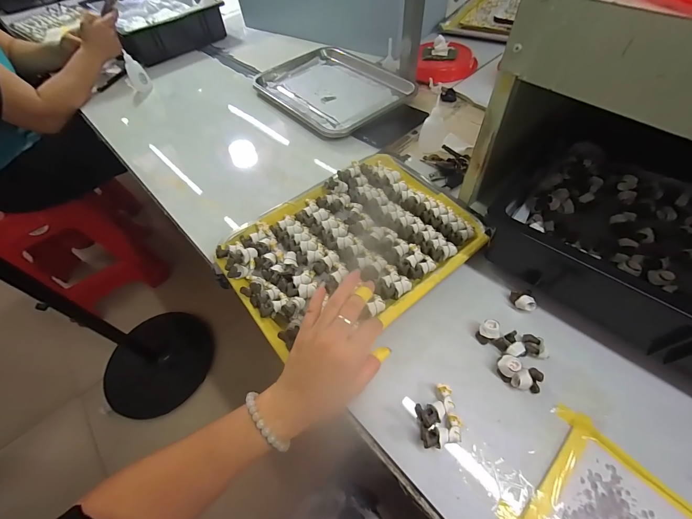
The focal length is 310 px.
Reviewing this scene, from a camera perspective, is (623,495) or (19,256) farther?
(19,256)

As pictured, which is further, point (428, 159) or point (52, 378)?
point (52, 378)

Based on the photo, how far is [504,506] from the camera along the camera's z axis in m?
0.287

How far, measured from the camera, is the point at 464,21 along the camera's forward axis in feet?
3.003

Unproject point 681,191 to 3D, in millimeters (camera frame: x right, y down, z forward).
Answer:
(490, -99, 447)

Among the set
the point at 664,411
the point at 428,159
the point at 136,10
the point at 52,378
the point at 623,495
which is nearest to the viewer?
the point at 623,495

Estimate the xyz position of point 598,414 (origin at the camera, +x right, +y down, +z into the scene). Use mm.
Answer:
(271, 166, 329)

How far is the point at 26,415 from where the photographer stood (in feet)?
3.942

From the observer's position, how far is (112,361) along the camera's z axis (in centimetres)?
121.1

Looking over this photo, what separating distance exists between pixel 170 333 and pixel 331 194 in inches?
43.07

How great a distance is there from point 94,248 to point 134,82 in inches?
48.57

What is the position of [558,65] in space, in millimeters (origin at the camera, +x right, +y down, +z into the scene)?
(200, -184, 290)

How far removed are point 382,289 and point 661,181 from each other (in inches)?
17.86

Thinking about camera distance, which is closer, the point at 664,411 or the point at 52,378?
the point at 664,411

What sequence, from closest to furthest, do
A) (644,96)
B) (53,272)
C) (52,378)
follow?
(644,96)
(52,378)
(53,272)

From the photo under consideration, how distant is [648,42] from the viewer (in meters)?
0.238

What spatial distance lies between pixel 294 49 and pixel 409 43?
59.5 cm

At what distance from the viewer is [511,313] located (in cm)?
39.1

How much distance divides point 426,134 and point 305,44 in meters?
0.820

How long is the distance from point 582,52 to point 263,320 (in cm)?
42.3

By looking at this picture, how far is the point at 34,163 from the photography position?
954 millimetres

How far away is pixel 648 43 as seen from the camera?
0.783 ft

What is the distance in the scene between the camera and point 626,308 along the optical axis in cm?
32.9
